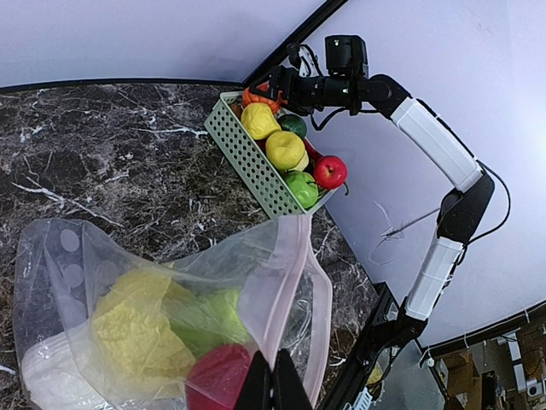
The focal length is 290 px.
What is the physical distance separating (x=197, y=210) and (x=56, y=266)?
24.6 centimetres

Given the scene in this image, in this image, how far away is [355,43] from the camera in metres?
0.421

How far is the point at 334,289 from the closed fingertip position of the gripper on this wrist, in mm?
566

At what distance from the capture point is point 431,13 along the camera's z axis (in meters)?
0.532

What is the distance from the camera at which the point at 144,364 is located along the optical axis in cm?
21.9

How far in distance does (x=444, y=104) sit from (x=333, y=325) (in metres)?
0.573

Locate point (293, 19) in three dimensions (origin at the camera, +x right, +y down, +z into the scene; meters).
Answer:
(0.072, -0.493, 0.664)

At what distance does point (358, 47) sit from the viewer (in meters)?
0.422

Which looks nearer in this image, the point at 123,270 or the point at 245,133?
the point at 123,270

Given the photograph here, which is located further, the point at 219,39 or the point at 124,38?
the point at 219,39

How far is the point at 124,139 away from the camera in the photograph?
43.9 centimetres

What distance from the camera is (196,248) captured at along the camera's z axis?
44.0 centimetres

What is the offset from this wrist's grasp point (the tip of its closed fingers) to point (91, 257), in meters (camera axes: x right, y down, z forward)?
(-0.223, 0.011, 0.230)

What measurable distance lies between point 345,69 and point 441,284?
1.435 ft

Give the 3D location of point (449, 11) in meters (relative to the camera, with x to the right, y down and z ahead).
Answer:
(0.447, -0.474, 0.505)

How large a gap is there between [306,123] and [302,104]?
0.990ft

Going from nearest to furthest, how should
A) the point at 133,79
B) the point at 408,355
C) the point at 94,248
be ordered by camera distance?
the point at 94,248
the point at 133,79
the point at 408,355

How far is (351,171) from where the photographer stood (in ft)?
2.552

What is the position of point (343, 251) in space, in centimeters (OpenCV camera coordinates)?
(19.8, 11.5, 72.3)

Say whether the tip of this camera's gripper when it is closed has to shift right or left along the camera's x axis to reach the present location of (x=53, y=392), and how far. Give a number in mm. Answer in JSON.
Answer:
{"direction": "left", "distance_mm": 227}

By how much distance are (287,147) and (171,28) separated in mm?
330

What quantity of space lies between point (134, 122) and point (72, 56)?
17.1cm

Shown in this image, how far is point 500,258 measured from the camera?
1.940 feet

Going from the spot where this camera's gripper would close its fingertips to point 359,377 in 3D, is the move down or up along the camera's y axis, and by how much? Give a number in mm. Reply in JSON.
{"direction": "down", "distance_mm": 310}

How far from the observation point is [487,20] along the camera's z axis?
0.457 meters

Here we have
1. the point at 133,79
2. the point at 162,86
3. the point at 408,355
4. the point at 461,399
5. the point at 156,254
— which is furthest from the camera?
the point at 461,399

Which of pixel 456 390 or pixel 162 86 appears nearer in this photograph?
pixel 162 86
